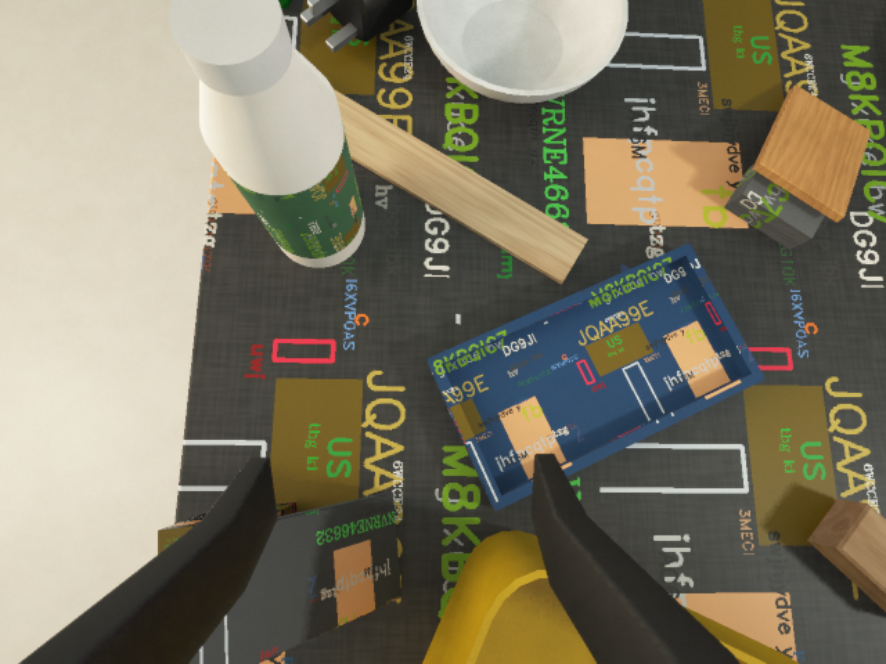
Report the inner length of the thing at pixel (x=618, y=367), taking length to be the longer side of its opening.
about 5.6 inches
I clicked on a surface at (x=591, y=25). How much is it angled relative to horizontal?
about 50°
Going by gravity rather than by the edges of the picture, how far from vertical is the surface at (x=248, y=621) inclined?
about 41°
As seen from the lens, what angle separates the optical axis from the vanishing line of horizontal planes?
about 78°
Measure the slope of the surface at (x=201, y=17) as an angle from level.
about 0°
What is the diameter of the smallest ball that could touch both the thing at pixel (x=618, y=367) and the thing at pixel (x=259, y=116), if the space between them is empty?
about 2.8 inches
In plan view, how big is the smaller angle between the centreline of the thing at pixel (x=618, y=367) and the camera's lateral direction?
about 24°
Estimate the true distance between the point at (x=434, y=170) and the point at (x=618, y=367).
about 5.7 inches
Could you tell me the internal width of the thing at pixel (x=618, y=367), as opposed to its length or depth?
about 2.7 inches
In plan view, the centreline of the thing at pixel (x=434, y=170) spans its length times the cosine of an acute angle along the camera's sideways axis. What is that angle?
about 32°
